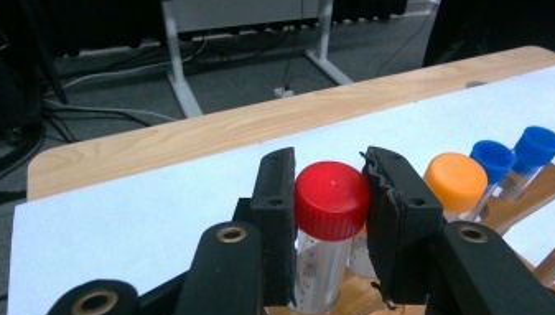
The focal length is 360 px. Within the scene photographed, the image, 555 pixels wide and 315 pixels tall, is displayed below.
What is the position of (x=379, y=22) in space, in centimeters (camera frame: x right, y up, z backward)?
(70.7, 93.2, -244.8)

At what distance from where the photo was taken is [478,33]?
1.370m

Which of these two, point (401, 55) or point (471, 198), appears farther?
point (401, 55)

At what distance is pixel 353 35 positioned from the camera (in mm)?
2241

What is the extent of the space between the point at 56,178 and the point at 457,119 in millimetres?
404

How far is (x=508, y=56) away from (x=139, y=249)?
0.632 meters

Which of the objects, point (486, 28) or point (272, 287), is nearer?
point (272, 287)

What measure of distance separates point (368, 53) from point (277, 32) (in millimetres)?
573

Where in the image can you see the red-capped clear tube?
(326, 241)

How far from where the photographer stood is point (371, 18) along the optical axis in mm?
2402

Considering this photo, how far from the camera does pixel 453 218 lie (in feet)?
0.414

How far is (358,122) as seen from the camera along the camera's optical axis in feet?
1.229

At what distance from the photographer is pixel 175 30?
149.6cm

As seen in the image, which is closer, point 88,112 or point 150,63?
point 88,112

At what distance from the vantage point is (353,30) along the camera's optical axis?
7.577ft

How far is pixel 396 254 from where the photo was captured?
0.241 feet

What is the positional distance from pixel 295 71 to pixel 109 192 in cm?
161.9

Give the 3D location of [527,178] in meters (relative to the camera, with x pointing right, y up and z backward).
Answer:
(0.117, -0.010, -0.160)
